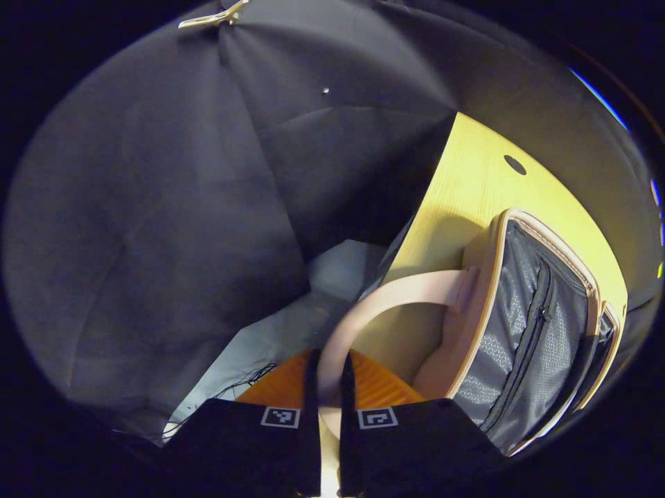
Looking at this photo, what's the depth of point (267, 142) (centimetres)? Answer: 34.5 centimetres
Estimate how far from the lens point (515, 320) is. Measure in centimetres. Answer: 11.6 centimetres
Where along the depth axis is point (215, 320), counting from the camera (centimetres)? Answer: 59.6 centimetres
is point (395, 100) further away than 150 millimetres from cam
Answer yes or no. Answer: Yes
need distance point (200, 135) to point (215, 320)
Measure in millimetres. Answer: 587 millimetres
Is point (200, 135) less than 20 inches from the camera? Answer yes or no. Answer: Yes
